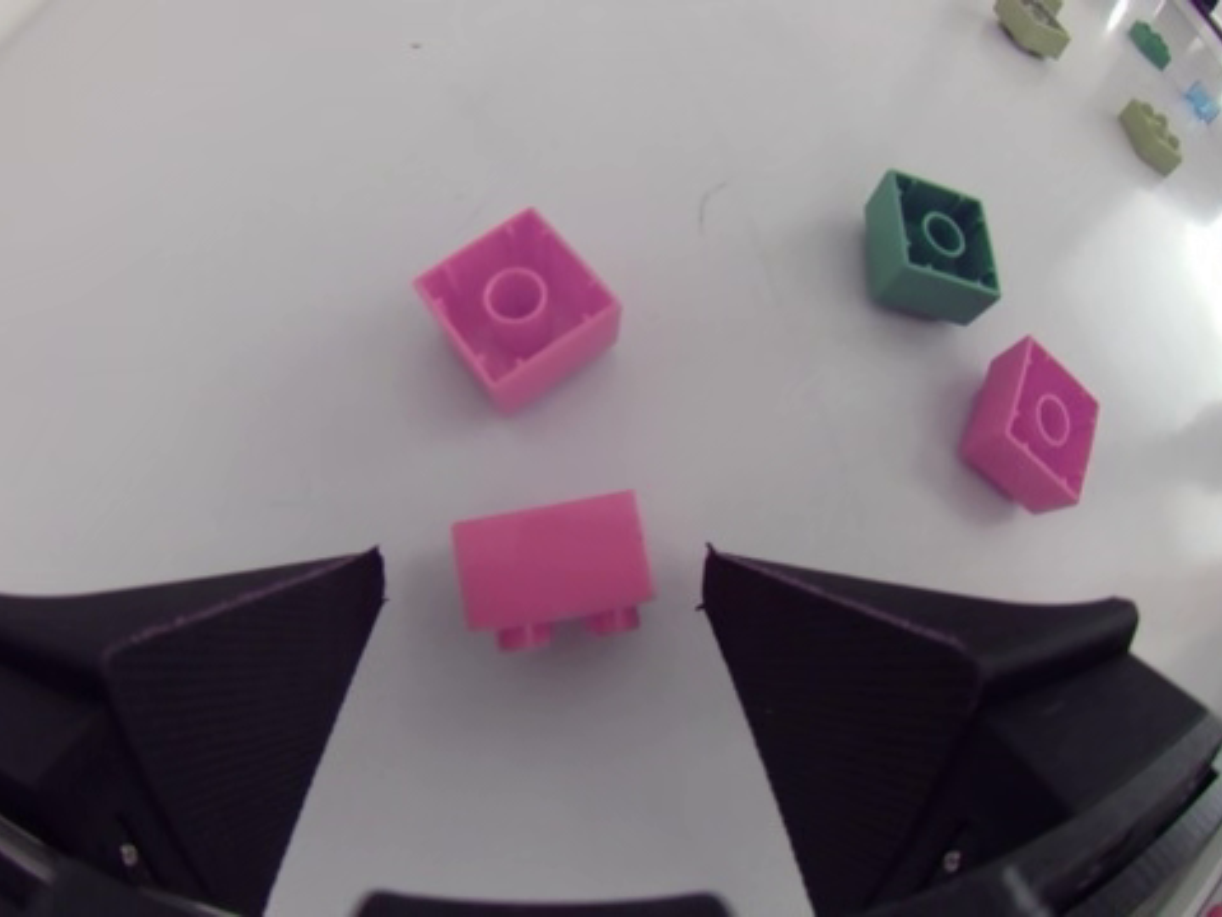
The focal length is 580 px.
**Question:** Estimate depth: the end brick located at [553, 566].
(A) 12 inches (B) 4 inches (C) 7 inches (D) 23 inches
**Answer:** B

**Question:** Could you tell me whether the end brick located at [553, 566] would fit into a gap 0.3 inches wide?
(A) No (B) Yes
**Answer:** A

